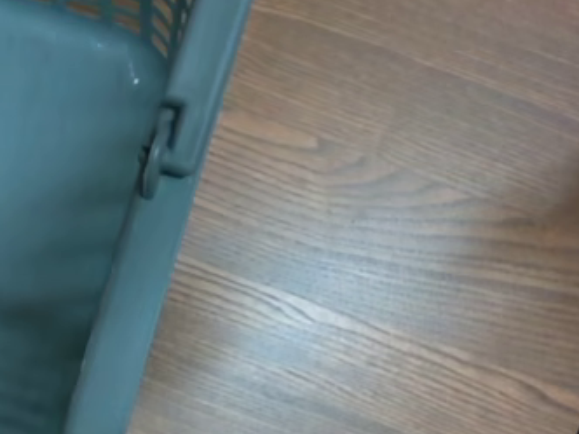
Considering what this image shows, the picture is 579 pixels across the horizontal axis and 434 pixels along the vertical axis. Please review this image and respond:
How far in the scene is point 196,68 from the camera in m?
0.16

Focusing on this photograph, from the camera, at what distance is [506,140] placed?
481 mm

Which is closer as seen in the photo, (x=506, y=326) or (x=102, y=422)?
(x=102, y=422)

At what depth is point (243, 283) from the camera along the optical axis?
0.43 m

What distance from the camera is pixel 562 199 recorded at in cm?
48.3

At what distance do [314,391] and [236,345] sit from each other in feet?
0.23

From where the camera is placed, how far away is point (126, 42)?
41.1 cm

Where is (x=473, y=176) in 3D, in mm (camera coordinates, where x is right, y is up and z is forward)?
(144, 31, 472)

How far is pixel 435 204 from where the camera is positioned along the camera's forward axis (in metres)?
0.46

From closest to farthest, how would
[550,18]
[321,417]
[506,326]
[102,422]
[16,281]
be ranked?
1. [102,422]
2. [16,281]
3. [321,417]
4. [506,326]
5. [550,18]

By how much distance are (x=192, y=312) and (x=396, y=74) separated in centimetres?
24.9

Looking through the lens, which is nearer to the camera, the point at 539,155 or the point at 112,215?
the point at 112,215

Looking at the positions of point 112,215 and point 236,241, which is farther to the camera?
point 236,241

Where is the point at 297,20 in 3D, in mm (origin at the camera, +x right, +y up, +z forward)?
(5, 156, 464)

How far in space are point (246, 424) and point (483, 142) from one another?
29.1 centimetres

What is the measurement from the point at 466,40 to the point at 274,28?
157 millimetres

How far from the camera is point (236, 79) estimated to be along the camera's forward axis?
17.66 inches

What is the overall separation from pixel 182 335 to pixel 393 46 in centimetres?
28.3

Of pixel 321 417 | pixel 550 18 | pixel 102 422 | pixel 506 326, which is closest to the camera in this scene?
pixel 102 422

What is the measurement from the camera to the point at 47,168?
0.39 m

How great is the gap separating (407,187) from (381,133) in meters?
0.05

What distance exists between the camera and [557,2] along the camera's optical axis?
50.5 cm

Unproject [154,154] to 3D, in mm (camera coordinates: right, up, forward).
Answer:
(-37, 17, 153)
